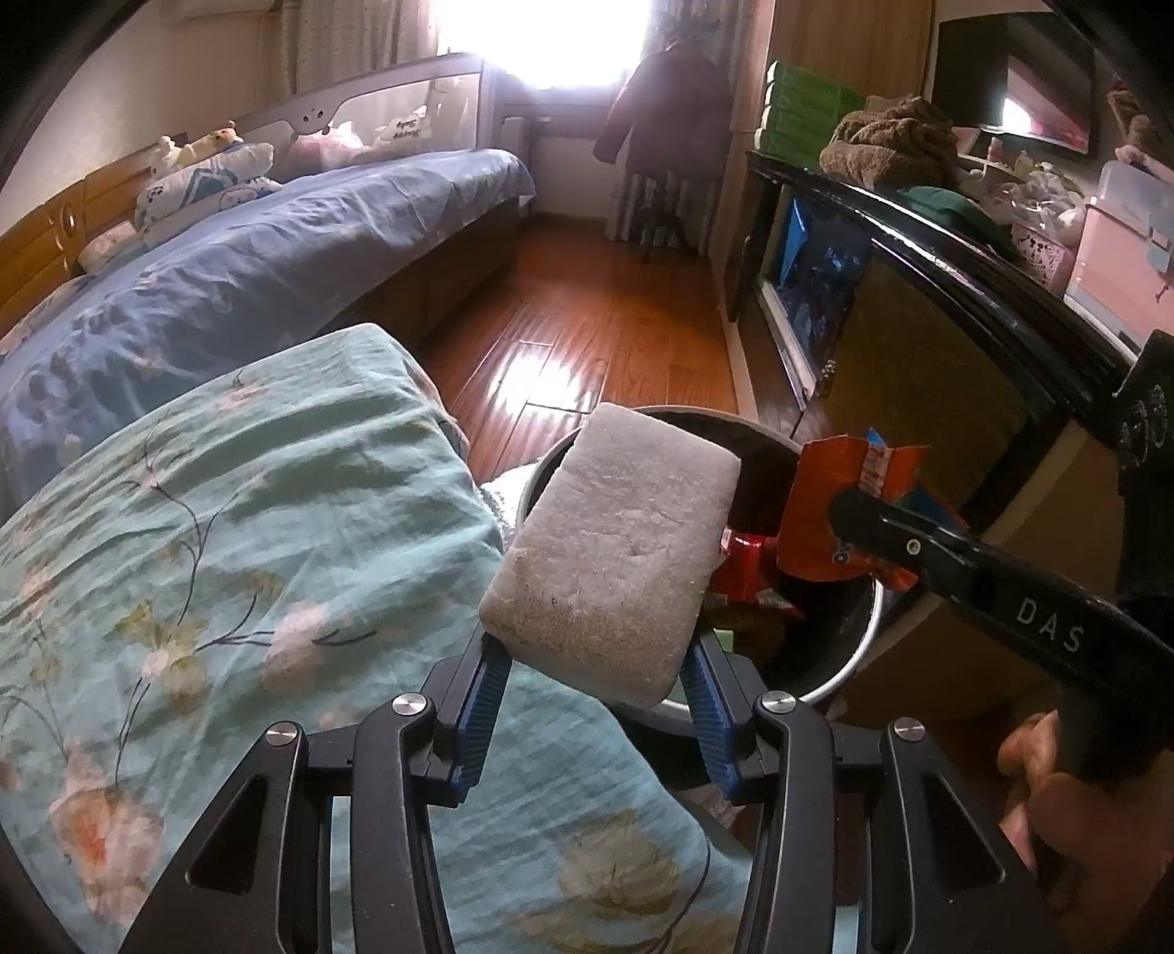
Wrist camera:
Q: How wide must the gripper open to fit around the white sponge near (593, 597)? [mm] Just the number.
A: 46
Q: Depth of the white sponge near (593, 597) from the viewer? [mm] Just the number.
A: 99
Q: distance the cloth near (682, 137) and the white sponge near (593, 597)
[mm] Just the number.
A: 2058
